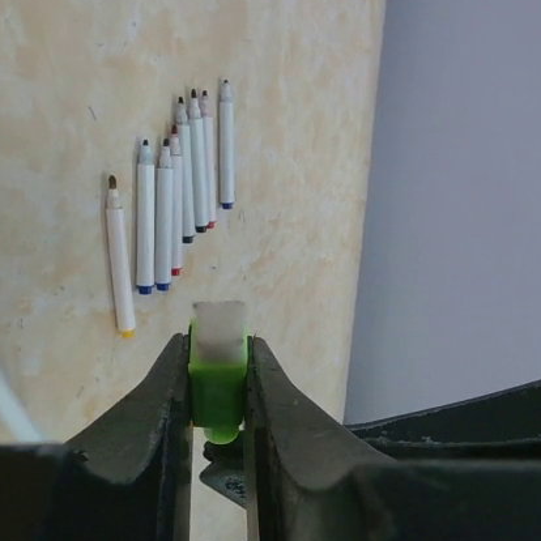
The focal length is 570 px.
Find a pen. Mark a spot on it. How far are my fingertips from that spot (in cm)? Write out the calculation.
Where the fingertips would meet: pixel (218, 348), depth ≈ 14.9 cm
Pen: pixel (145, 169), depth ≈ 30.5 cm
Forward = object depth - fingertip depth = 30.5 - 14.9 = 15.6 cm
Right of the fingertips ≈ -3.9 cm
Down from the fingertips ≈ -7.6 cm
Straight-line distance = sqrt(forward^2 + right^2 + down^2) = sqrt(15.6^2 + (-3.9)^2 + (-7.6)^2) = 17.8 cm
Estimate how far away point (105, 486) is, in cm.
4.3
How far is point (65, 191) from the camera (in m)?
0.262
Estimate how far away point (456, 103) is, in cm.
72.2
